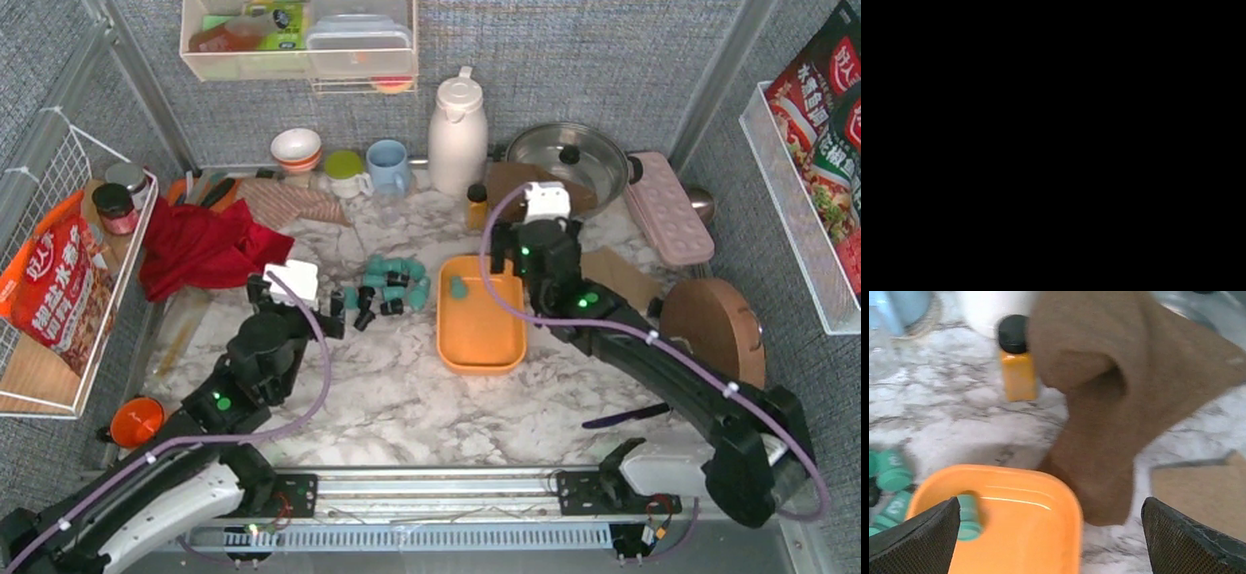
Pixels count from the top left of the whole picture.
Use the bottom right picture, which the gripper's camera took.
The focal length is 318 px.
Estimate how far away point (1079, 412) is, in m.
0.324
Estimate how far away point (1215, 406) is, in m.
0.428
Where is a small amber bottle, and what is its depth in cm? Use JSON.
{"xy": [1017, 370], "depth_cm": 35.5}
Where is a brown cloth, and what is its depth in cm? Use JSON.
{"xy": [1126, 380], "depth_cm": 25.9}
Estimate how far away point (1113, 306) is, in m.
0.292
